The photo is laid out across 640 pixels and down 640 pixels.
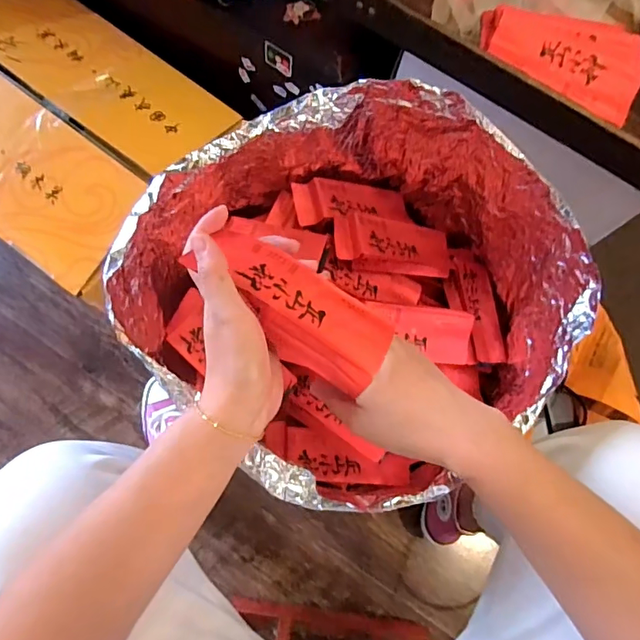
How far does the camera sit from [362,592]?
764 millimetres

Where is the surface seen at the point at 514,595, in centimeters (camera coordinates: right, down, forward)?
(16.3, 23.1, 40.2)

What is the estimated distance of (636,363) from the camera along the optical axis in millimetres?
1227

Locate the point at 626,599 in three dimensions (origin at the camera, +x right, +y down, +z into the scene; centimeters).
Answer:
(17.3, 15.7, 27.0)

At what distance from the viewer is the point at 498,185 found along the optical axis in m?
0.46

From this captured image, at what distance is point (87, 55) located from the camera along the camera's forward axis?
2.039 feet

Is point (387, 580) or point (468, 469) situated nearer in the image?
point (468, 469)

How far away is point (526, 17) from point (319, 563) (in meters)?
0.78

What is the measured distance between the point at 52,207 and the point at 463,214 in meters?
0.47

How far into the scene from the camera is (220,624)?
0.39 metres

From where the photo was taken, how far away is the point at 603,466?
36.4cm

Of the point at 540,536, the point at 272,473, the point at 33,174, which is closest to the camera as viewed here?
the point at 540,536

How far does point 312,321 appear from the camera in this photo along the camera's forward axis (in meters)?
0.31

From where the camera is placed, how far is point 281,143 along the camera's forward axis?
17.97 inches

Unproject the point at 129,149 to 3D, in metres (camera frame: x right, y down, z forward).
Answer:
(-0.226, -0.201, 0.568)

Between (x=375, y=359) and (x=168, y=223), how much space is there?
0.825ft

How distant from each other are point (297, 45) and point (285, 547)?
72.0 cm

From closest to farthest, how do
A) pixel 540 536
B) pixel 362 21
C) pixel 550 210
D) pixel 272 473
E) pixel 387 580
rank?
pixel 540 536 → pixel 272 473 → pixel 550 210 → pixel 362 21 → pixel 387 580

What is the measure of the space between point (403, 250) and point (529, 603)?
331mm

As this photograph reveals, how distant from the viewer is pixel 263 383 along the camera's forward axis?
0.30 metres

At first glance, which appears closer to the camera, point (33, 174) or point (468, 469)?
point (468, 469)

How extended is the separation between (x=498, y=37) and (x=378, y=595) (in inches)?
30.51

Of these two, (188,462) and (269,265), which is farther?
(269,265)
